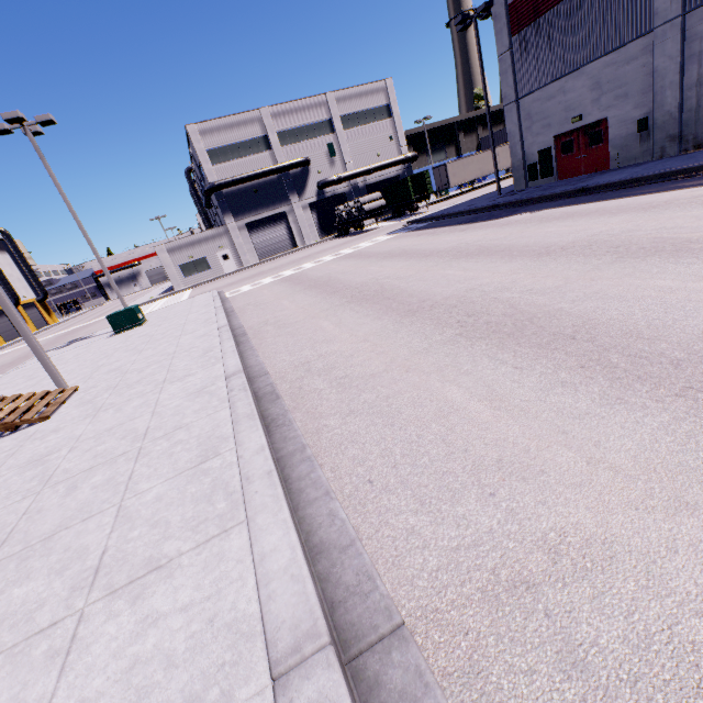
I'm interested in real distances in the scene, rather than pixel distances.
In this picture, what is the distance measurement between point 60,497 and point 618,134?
78.7 feet

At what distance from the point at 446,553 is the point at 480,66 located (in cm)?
2710

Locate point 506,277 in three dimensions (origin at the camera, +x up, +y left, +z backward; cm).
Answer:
(160, -336, -760)

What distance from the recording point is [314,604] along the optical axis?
2.05 metres

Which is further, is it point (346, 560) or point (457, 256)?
point (457, 256)

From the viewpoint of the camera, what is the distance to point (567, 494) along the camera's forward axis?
2520 millimetres

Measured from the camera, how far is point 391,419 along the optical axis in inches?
160

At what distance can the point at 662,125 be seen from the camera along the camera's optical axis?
15156mm

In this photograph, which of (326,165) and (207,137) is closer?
(207,137)

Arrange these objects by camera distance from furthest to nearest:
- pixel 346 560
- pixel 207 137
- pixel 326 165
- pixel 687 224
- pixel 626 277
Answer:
1. pixel 326 165
2. pixel 207 137
3. pixel 687 224
4. pixel 626 277
5. pixel 346 560

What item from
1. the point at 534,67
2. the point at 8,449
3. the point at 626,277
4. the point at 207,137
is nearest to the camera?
the point at 626,277

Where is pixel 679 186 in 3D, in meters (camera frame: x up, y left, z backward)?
(4.99, -9.90, -10.61)

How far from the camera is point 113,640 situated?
7.41 ft

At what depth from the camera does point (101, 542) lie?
10.5 feet

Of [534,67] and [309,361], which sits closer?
[309,361]

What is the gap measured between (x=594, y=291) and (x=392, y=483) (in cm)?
473

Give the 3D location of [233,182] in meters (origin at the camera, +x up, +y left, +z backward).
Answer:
(18.32, 12.83, -38.19)

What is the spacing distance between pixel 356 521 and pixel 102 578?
2.06m

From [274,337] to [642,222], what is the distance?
9.23 meters

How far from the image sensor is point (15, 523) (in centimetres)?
396

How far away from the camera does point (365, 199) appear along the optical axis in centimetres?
3344

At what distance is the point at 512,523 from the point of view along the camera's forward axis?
245 cm

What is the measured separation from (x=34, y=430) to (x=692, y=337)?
10.6 m
